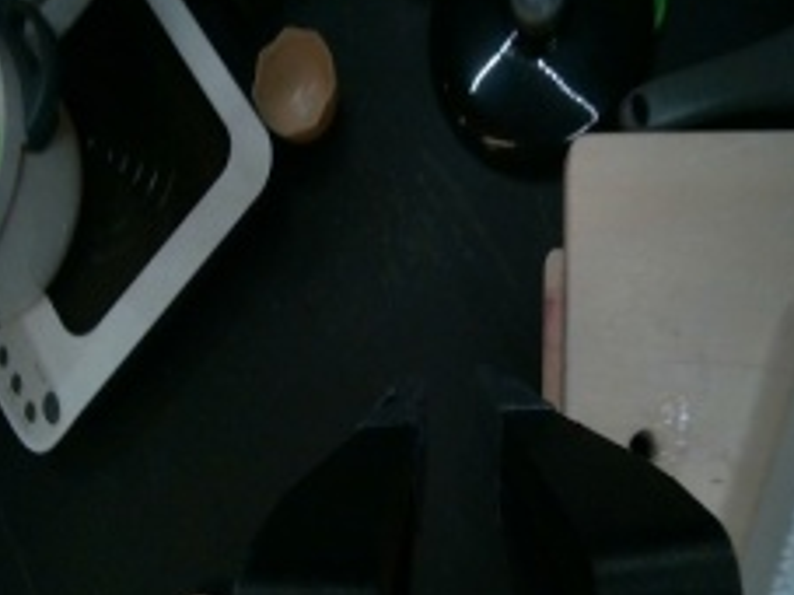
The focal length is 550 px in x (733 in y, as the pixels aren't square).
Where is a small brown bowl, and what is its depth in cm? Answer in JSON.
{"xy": [295, 89], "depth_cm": 31.6}
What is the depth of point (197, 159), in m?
0.30
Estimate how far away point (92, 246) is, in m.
0.31
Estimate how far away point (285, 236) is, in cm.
32.0
